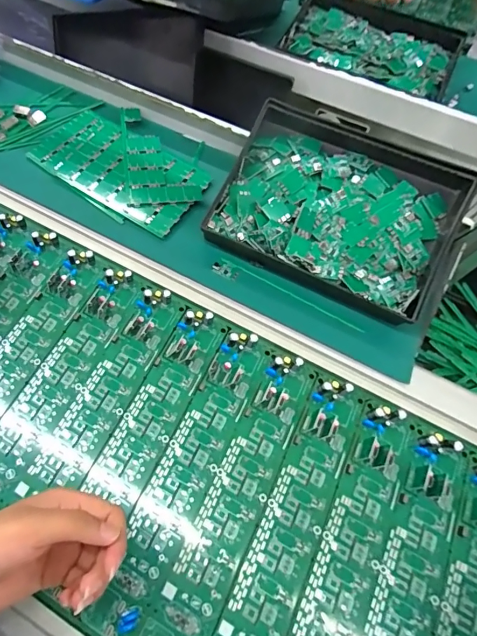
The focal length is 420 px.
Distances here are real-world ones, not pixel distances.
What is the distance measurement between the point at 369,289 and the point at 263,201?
138mm

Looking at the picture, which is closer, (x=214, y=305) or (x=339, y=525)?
(x=339, y=525)

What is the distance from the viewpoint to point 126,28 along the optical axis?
0.56 meters

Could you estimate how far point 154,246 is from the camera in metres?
0.46

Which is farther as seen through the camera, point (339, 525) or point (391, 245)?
point (391, 245)

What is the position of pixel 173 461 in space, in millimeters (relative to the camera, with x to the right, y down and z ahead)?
(-63, 125, 375)

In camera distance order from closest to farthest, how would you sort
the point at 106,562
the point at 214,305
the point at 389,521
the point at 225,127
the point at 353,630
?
1. the point at 106,562
2. the point at 353,630
3. the point at 389,521
4. the point at 214,305
5. the point at 225,127

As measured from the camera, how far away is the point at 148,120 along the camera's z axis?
525 mm

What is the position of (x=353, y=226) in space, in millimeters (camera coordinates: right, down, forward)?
(110, -97, 471)

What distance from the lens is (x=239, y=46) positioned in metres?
0.58

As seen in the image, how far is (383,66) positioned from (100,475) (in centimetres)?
64.3

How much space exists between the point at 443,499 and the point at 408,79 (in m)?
0.54

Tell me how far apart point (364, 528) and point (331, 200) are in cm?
31.1

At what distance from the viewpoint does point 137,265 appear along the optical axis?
1.464 ft

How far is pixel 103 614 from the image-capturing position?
0.32m

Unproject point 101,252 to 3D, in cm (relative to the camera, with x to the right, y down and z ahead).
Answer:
(-15.6, -7.5, 44.5)

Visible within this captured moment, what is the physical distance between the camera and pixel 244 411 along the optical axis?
1.343ft

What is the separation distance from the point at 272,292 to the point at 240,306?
0.04 m

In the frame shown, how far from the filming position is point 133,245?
0.46 m

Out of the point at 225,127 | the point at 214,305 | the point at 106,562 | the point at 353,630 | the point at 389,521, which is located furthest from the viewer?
the point at 225,127

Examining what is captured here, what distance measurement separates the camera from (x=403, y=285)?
0.47 metres

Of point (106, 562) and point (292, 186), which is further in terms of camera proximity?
point (292, 186)

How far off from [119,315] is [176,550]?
21.8 cm
